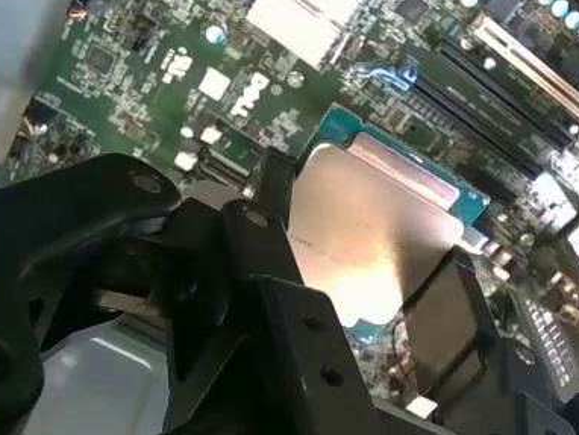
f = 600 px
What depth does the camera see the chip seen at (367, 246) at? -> 14.6 cm.
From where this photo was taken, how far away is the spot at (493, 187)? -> 33.1 cm.
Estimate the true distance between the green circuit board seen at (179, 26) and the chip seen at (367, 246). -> 20.4 cm.
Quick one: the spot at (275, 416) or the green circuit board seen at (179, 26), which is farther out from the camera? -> The green circuit board seen at (179, 26).
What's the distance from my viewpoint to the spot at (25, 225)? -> 8.6 cm.
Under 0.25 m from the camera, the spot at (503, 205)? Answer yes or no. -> No.
